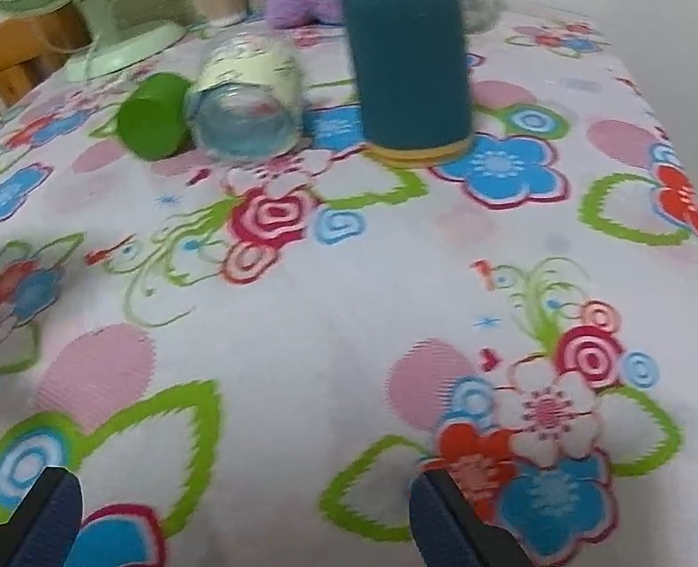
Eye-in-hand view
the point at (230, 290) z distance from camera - 224 mm
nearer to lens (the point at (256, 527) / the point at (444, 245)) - the point at (256, 527)
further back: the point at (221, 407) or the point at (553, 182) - the point at (553, 182)
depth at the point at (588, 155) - 279 mm
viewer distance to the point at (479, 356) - 185 mm
